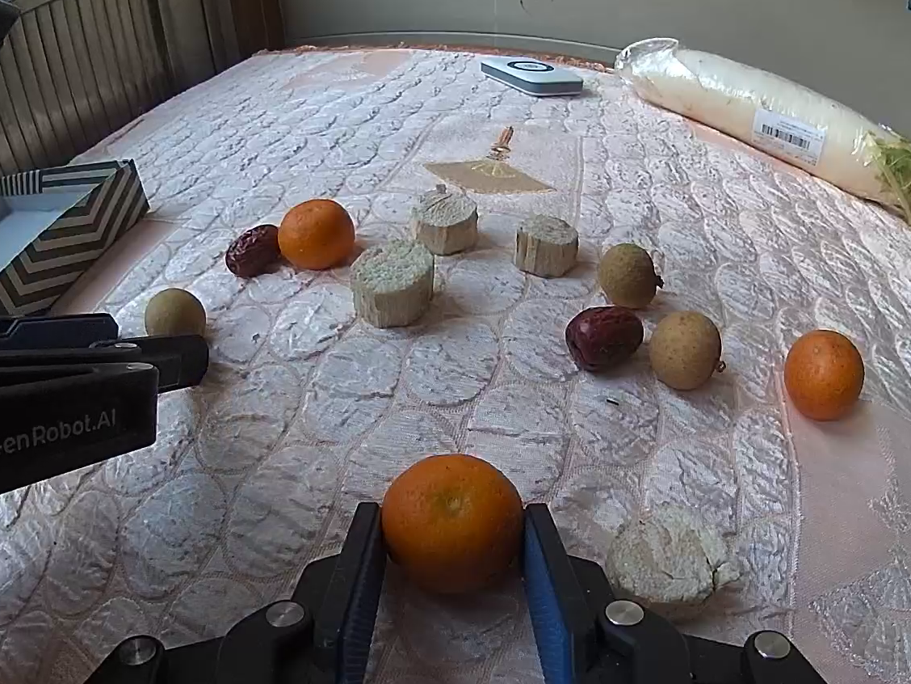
* **the orange @ (449, 517) width estimate:** 3.1 centimeters
* **direct distance the brown round fruit @ (602, 339)–the orange @ (449, 517):** 8.6 centimeters
